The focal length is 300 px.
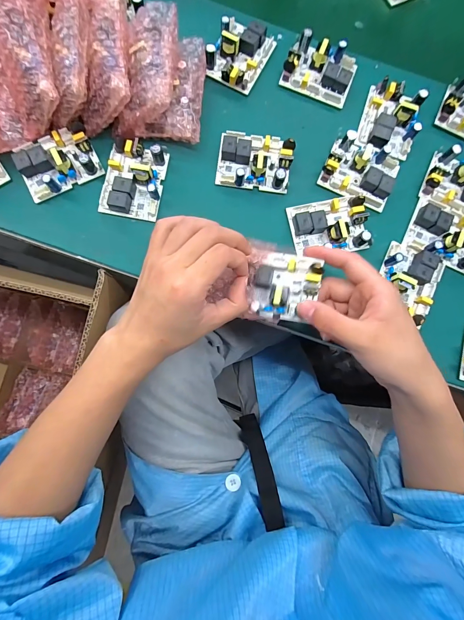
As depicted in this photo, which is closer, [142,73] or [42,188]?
[142,73]

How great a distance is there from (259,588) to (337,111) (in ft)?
1.620

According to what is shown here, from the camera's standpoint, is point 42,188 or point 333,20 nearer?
point 42,188

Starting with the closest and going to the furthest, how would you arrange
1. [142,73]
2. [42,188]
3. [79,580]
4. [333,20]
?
1. [79,580]
2. [142,73]
3. [42,188]
4. [333,20]

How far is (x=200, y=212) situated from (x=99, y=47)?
0.177 metres

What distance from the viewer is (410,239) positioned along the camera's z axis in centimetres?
33.6

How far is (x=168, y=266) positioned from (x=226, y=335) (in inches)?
7.33

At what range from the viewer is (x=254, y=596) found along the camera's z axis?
9.95 inches

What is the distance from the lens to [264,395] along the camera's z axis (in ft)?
1.669

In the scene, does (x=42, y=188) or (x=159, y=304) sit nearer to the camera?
(x=159, y=304)

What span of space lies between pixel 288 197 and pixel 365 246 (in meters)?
0.101

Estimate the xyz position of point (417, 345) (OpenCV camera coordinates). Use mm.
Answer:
(153, 29, 250)

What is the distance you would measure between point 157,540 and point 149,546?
2.5 cm

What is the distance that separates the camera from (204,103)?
0.347 m

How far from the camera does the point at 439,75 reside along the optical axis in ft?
1.389

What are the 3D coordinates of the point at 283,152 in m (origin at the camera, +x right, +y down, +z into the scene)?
(0.057, -0.175, 0.336)

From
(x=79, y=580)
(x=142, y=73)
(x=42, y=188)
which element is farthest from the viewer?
(x=42, y=188)

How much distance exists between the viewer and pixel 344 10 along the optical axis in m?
0.411

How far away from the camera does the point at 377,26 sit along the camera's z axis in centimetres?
41.6

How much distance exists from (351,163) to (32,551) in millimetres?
451

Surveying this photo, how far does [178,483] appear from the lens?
1.216 feet

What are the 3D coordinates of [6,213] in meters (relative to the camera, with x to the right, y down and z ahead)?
(-0.246, -0.106, 0.331)

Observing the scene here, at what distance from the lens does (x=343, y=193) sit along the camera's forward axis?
13.45 inches
